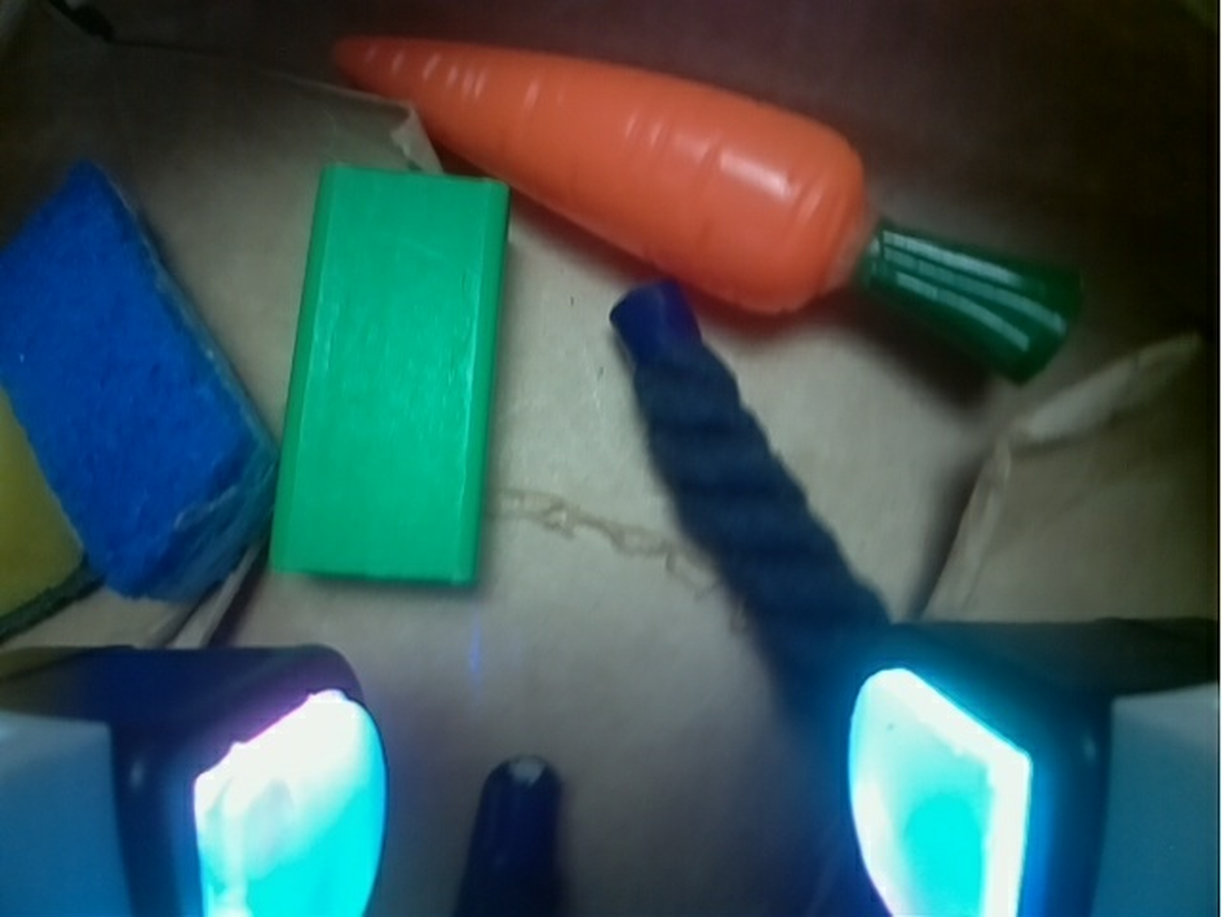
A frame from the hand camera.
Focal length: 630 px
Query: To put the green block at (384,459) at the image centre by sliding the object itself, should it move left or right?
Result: Right
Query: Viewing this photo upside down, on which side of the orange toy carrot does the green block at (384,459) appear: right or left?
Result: Right
